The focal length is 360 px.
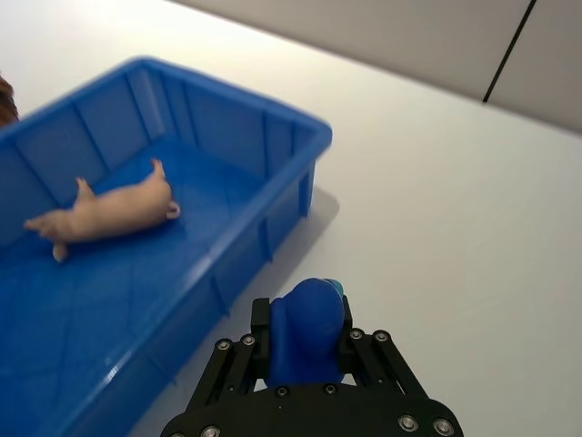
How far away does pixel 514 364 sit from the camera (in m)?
0.210

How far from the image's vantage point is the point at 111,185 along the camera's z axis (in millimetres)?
286

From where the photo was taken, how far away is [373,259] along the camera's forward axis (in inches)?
9.93

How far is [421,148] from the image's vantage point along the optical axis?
0.331 metres

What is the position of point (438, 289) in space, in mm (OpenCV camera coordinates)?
(101, 47, 240)

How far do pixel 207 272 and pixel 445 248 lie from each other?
6.99 inches

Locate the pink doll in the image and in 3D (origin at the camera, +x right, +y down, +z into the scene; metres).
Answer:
(109, 212), at (-0.117, -0.004, 0.232)

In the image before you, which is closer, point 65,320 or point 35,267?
point 65,320

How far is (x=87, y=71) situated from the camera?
0.410 m

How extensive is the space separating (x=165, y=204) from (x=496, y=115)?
1.079 ft

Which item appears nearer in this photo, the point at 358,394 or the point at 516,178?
the point at 358,394

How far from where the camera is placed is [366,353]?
13.9 centimetres

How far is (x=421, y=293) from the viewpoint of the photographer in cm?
23.7

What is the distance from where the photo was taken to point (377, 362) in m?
0.136

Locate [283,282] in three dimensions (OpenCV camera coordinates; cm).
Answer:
(-0.4, 4.2, 23.8)

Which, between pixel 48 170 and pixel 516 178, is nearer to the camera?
pixel 48 170

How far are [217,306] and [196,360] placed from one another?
33mm

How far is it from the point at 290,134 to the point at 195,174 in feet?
0.320
